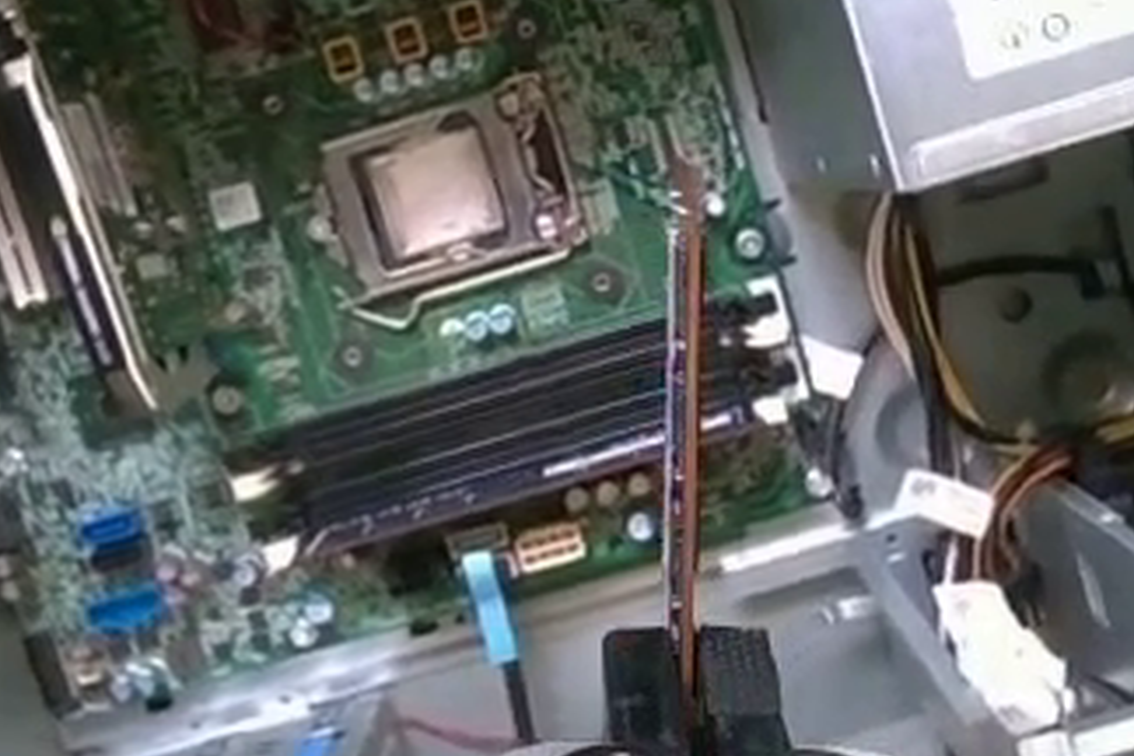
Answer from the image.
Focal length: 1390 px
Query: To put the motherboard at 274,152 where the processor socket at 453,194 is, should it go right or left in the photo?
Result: right
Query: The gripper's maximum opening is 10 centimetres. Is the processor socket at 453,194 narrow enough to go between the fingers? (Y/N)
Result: Y
